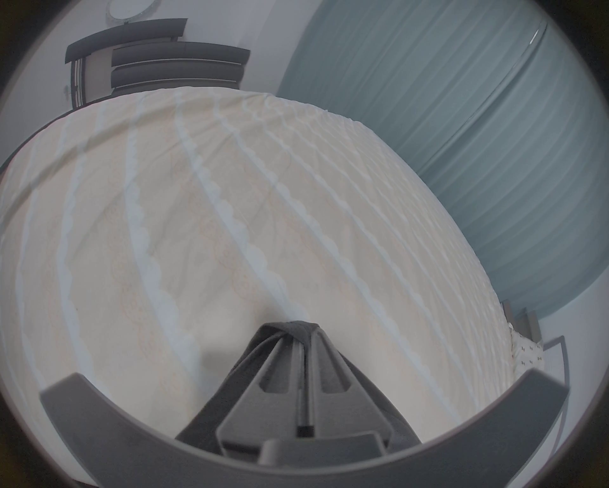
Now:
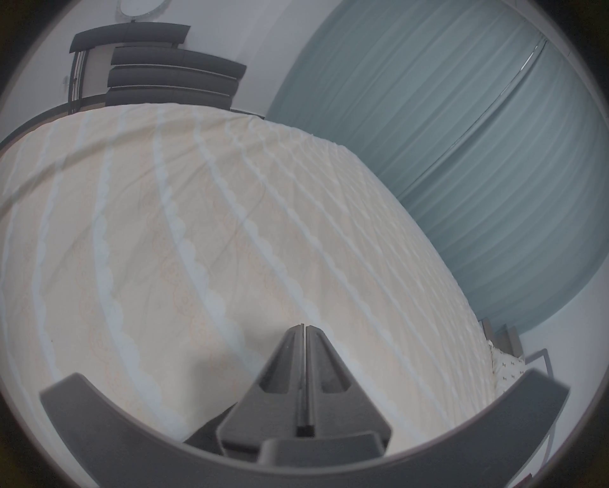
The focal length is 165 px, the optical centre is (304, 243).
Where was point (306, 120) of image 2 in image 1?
[317, 99]
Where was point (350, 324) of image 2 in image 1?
[384, 283]
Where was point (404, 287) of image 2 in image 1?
[430, 255]
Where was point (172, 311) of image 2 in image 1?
[212, 265]
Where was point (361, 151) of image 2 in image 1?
[376, 127]
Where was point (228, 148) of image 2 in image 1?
[250, 122]
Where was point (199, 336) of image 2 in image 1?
[242, 288]
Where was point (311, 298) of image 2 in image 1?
[346, 255]
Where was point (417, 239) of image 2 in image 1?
[439, 213]
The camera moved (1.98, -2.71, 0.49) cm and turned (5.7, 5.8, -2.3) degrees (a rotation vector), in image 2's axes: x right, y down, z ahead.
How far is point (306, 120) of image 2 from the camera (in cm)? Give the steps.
In image 1: (317, 99)
Lens distortion: too large to triangulate
Estimated depth ≈ 136.3 cm
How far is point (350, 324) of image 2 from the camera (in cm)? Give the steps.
In image 1: (384, 283)
Lens distortion: too large to triangulate
Estimated depth ≈ 18.2 cm
